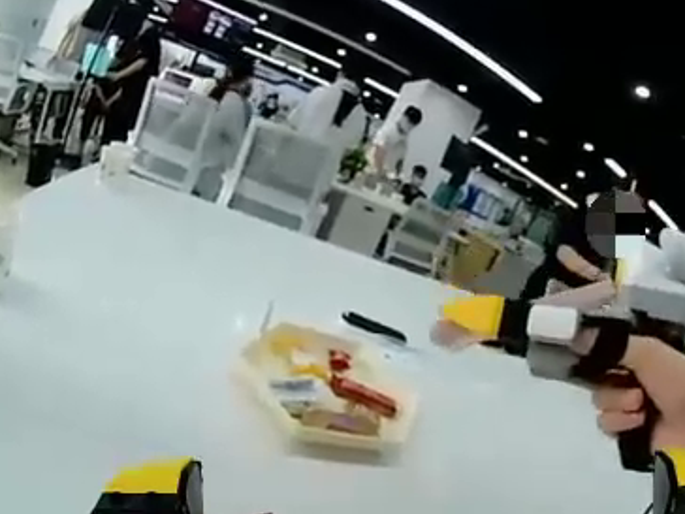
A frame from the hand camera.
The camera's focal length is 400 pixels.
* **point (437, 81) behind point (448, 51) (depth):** 0.72 metres.
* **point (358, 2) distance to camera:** 4.38 metres.
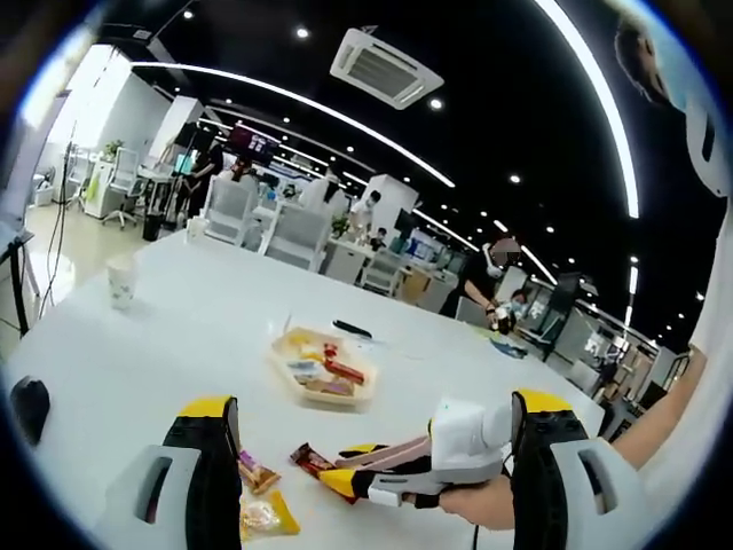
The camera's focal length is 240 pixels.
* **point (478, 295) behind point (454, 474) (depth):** 1.50 metres.
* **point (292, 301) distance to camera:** 0.69 metres.
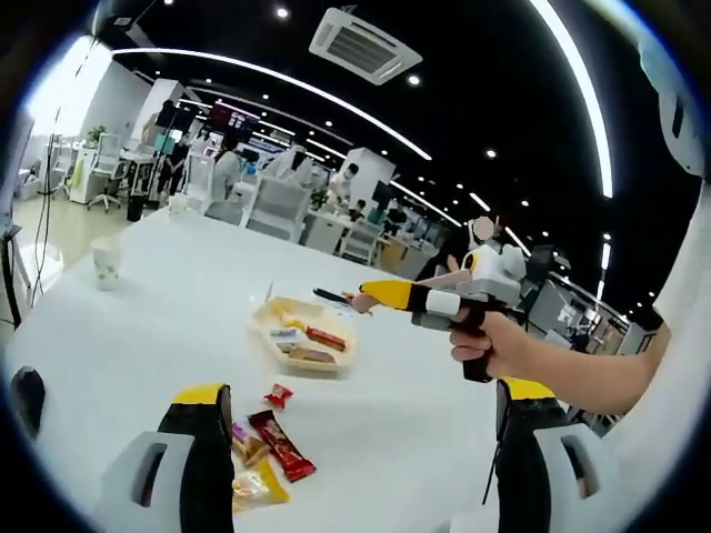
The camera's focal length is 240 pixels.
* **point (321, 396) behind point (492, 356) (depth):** 0.10 metres.
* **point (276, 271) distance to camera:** 0.69 metres.
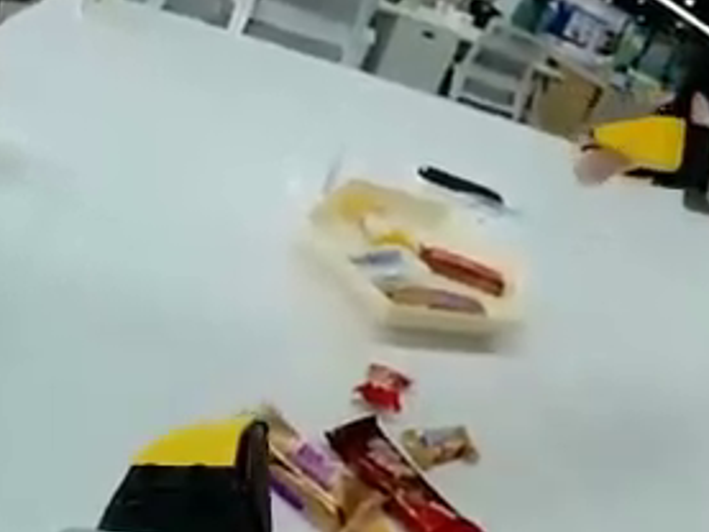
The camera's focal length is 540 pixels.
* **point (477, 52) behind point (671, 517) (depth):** 2.61 metres.
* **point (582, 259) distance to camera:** 0.63 metres.
